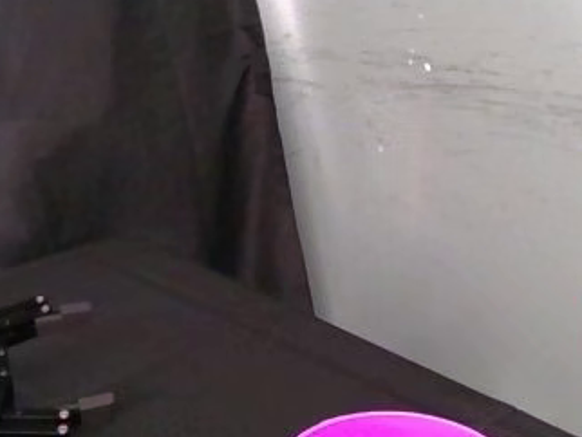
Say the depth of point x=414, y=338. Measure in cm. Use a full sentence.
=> In this image, the depth of point x=414, y=338 is roughly 101.4 cm.
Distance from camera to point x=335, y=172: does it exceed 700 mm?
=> yes
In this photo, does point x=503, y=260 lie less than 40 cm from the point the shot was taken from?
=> no
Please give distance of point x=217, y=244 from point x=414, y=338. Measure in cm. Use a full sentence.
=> The distance of point x=217, y=244 from point x=414, y=338 is about 31.2 cm.
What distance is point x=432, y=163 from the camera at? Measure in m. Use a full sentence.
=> The range from the camera to point x=432, y=163 is 0.887 m.
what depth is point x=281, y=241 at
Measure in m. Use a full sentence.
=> Point x=281, y=241 has a depth from the camera of 1.037 m.
